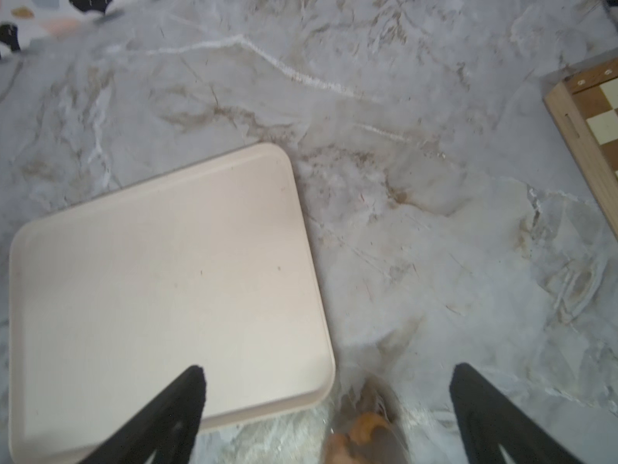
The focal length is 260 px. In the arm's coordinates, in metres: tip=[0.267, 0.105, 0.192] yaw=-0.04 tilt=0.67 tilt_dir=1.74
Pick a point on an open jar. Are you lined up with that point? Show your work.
Open jar: pixel (381, 398)
Where the gripper would land if it went straight down: (359, 317)
Offset right in the picture ≈ 0.020 m
Offset up in the picture ≈ -0.071 m
Picture right, in the arm's axes = (cos(yaw), sin(yaw)) = (cos(-0.04), sin(-0.04)) = (0.999, -0.040)
Picture up, in the arm's axes = (-sin(yaw), cos(yaw)) = (0.040, 0.999)
Move = offset right × picture right + offset up × picture up = 0.020 × (0.999, -0.040) + (-0.071) × (0.040, 0.999) = (0.017, -0.072) m
Target = tip + move = (0.267, 0.105) + (0.017, -0.072) = (0.284, 0.033) m
Distance to move = √(0.017² + (-0.072)²) = 0.074 m
Lined up (within 0.02 m)? 0.074 ≥ 0.02, so no
